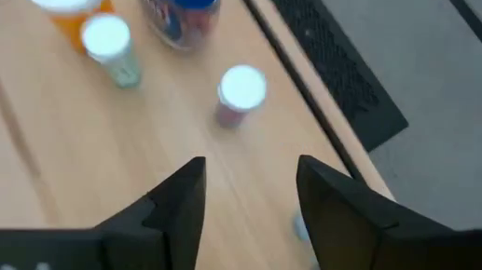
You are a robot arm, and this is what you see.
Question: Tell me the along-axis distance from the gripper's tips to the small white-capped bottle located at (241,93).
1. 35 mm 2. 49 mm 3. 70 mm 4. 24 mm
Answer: 3

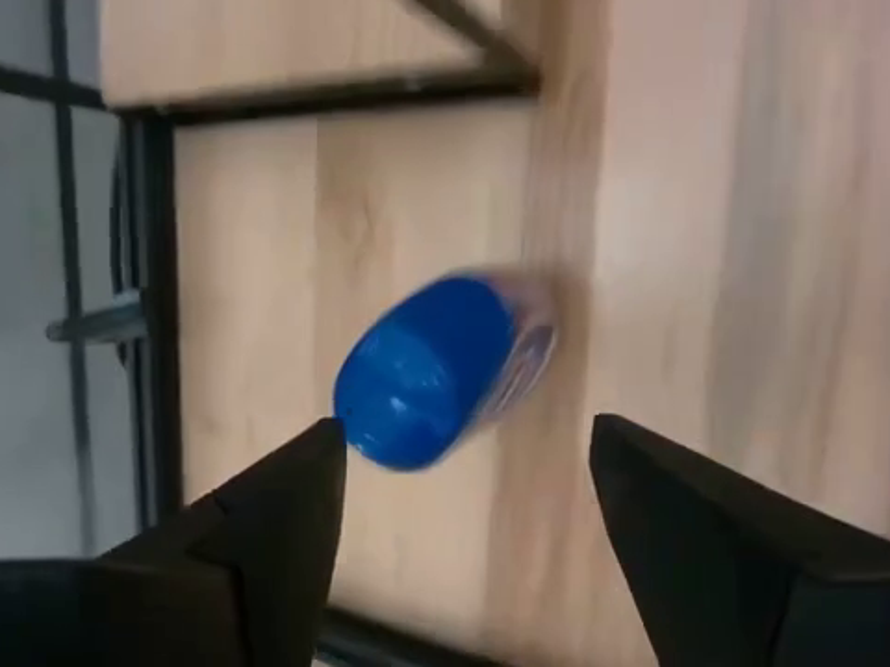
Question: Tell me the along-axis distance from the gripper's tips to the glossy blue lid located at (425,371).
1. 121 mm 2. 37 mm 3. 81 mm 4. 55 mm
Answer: 4

